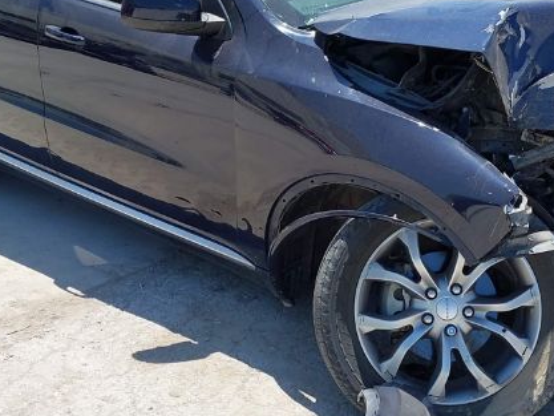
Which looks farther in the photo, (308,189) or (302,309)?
(302,309)

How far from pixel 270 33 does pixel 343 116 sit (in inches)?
19.2

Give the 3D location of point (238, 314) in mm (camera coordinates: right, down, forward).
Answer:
(-167, 468, 3979)

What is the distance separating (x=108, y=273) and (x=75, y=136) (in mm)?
709

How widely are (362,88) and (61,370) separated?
1.63 meters

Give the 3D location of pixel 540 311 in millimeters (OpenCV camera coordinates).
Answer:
(874, 345, 2929)

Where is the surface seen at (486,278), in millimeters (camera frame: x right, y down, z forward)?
(727, 244, 3061)

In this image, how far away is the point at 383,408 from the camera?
2833 mm

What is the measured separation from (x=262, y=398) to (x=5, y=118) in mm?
2040

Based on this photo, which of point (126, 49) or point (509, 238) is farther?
point (126, 49)

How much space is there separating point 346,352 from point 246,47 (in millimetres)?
1179

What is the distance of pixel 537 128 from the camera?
276 cm

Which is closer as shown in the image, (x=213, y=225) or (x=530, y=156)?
(x=530, y=156)

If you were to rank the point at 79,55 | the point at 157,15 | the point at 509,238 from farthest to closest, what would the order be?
the point at 79,55 > the point at 157,15 > the point at 509,238

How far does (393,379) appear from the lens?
123 inches

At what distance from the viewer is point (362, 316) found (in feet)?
10.2

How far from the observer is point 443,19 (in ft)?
9.70

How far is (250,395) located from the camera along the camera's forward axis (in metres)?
3.41

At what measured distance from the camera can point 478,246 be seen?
275 cm

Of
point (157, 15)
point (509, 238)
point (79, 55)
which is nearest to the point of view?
point (509, 238)

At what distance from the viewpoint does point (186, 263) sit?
14.6 feet

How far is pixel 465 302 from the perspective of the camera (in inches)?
119

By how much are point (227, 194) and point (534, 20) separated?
134 centimetres
